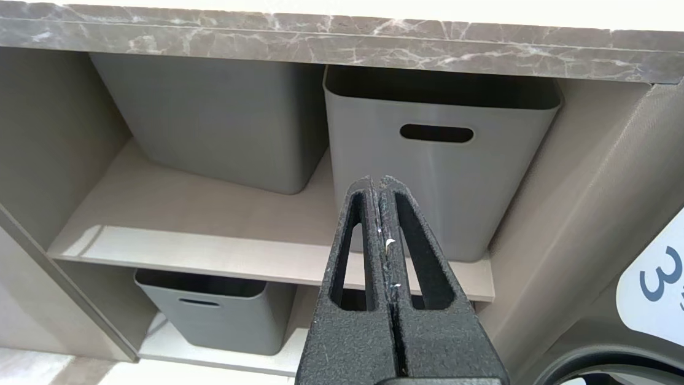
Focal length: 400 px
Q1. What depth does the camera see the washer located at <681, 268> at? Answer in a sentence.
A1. The depth of the washer located at <681, 268> is 24.6cm.

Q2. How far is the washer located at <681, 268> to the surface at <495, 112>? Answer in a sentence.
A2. In the real scene, the washer located at <681, 268> and the surface at <495, 112> are separated by 22.2cm, point to point.

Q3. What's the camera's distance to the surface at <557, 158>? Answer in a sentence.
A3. Looking through the camera, the surface at <557, 158> is about 42.5cm away.

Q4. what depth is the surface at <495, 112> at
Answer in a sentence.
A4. The estimated depth of the surface at <495, 112> from the camera is 41.6cm.

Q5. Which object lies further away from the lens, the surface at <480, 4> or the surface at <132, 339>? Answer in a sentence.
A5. Of the pair the surface at <480, 4> and the surface at <132, 339>, the one farther out is the surface at <132, 339>.

